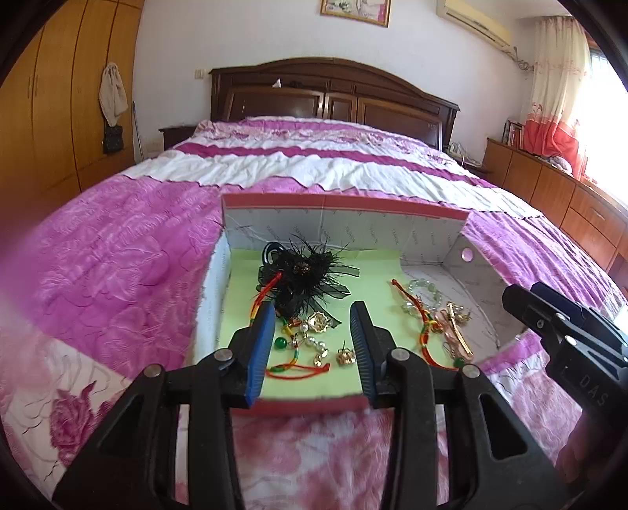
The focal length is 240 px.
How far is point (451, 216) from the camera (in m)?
0.237
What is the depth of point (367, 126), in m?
1.606
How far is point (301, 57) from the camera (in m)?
1.387
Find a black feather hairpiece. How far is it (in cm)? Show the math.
Pixel: (308, 268)
Edge pixels: (300, 314), (314, 246)
Size in the image = sqrt((314 - 300)^2 + (314 - 246)^2) = 69 px
Physical size ≈ 6.3 cm
Depth = focal length * physical size / size in the image = 240 * 6.3 / 69 = 21.9 cm
